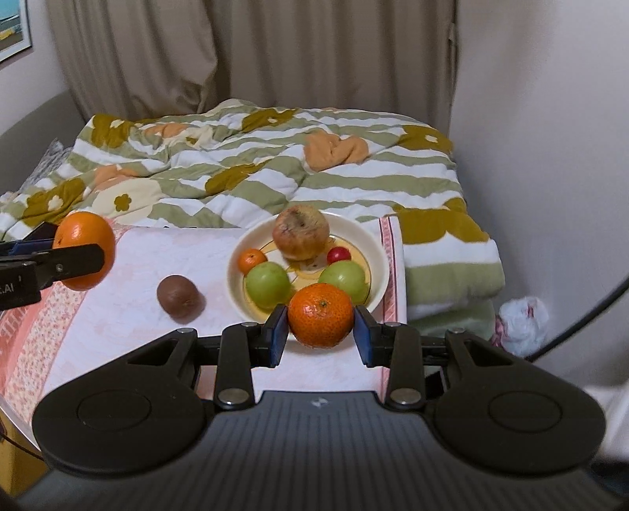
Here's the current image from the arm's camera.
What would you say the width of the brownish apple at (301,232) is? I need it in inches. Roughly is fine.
Probably around 3 inches.

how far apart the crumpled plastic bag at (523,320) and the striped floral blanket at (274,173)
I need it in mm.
About 773 millimetres.

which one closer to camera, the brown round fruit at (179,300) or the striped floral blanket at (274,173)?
The brown round fruit sits closer.

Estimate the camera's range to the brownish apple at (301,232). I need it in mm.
Roughly 351 millimetres.

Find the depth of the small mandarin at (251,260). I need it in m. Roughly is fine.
0.36 metres or so.

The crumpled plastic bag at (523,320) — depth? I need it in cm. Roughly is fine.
Somewhere near 57 centimetres.

